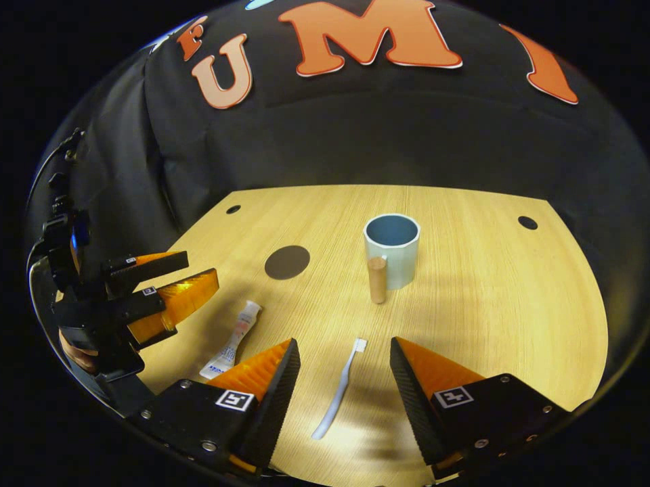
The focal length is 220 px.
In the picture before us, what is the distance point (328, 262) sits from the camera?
384mm

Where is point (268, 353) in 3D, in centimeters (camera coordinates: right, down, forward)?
(-3.7, 7.8, 11.8)

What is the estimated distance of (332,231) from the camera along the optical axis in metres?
0.457

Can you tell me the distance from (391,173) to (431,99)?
0.818 ft

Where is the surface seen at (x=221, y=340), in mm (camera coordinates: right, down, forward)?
(-169, 172, 286)

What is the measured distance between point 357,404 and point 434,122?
563 millimetres

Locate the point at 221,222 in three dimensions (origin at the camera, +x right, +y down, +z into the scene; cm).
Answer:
(-32.6, -7.7, 62.7)

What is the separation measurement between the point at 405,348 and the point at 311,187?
0.611m

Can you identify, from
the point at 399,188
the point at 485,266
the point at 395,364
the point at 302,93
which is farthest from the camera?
the point at 399,188

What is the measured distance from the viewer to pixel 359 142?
474 mm

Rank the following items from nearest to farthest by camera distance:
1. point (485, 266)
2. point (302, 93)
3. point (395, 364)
point (395, 364) < point (485, 266) < point (302, 93)

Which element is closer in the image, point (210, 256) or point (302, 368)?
point (302, 368)

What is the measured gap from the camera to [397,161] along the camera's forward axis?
47.9 centimetres

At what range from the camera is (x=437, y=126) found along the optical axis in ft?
1.167

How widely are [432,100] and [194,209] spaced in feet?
2.958

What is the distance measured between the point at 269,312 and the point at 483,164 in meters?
0.564

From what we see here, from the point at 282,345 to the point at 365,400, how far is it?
15.2cm

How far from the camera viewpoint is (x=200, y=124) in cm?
59.0

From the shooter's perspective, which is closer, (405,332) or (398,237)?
(405,332)

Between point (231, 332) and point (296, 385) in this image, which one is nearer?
point (296, 385)

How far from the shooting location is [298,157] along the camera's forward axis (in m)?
0.577

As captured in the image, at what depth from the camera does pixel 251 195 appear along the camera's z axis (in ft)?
2.470

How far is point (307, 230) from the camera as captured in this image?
479mm
